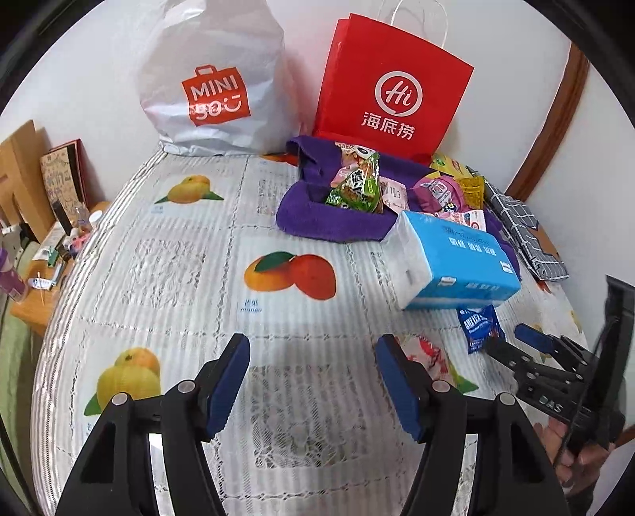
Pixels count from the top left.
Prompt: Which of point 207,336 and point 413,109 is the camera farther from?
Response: Point 413,109 is the farther one.

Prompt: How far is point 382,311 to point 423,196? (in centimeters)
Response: They're about 19.8 centimeters apart.

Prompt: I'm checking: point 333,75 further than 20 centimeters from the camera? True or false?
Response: True

